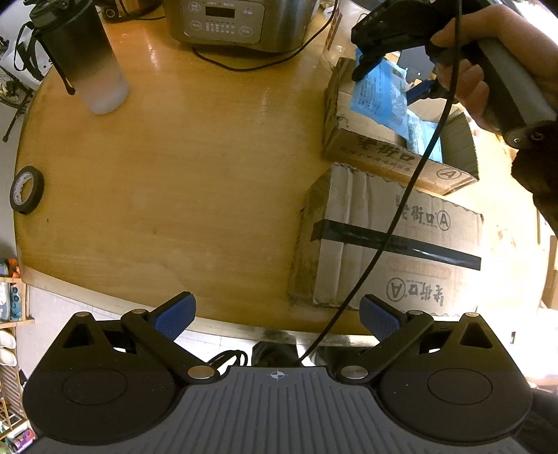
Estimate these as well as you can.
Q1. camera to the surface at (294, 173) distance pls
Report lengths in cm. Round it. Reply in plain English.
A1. The z-distance from the camera to the surface at (294, 173) is 30 cm.

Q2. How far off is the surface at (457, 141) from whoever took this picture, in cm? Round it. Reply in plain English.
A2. Looking through the camera, the surface at (457, 141) is about 28 cm away.

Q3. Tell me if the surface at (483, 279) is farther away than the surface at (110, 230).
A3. Yep.

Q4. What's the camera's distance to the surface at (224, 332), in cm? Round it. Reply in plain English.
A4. Seen from the camera, the surface at (224, 332) lies at a depth of 28 cm.

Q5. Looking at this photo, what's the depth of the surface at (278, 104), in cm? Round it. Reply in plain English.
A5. The surface at (278, 104) is at a depth of 31 cm.

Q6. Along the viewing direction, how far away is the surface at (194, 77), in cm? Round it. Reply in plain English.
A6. From the lens, the surface at (194, 77) is about 30 cm away.

